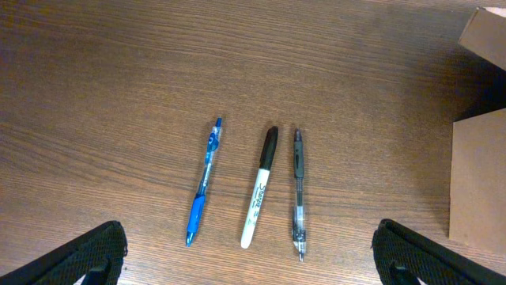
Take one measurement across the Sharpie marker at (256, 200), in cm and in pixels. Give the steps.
True size ≈ 13.5 cm
Endpoints: (245, 247), (274, 126)
Apparent size = √((274 - 245)² + (247 - 126)²) = 124 px
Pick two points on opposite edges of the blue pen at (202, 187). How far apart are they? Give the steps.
True size ≈ 14.4 cm
Endpoints: (188, 246), (219, 118)
Apparent size = √((219 - 188)² + (246 - 118)²) = 132 px
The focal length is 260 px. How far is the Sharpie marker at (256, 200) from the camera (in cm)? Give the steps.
Depth = focal length · true size / apparent size = 260 · 13.5 / 124 = 28.3 cm
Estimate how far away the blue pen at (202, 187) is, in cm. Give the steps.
Depth = focal length · true size / apparent size = 260 · 14.4 / 132 = 28.4 cm
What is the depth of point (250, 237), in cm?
27.3
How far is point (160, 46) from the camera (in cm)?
31.5
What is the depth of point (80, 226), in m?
0.282
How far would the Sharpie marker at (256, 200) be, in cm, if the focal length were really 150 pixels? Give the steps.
Depth = focal length · true size / apparent size = 150 · 13.5 / 124 = 16.3 cm
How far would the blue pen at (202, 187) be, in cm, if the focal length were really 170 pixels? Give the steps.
Depth = focal length · true size / apparent size = 170 · 14.4 / 132 = 18.5 cm
